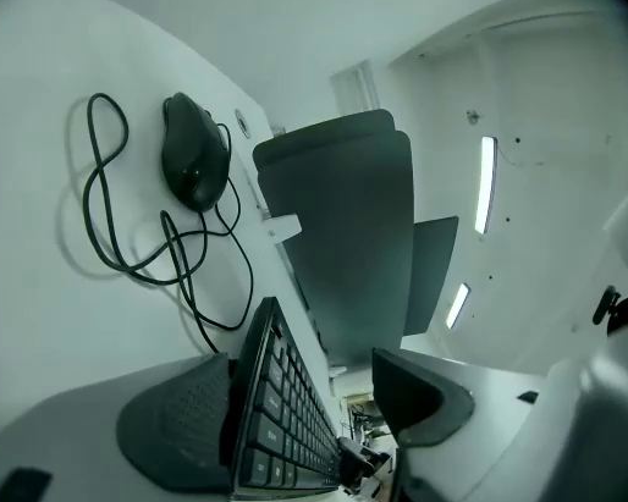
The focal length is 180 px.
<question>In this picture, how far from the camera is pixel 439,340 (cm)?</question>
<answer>about 391.4cm</answer>
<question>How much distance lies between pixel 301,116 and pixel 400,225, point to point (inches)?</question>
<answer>about 121.2in</answer>
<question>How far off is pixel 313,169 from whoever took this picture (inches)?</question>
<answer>about 10.0in</answer>
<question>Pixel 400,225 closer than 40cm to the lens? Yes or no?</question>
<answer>yes</answer>
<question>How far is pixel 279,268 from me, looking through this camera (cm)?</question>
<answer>about 31.6cm</answer>
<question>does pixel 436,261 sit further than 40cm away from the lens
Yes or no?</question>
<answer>yes</answer>
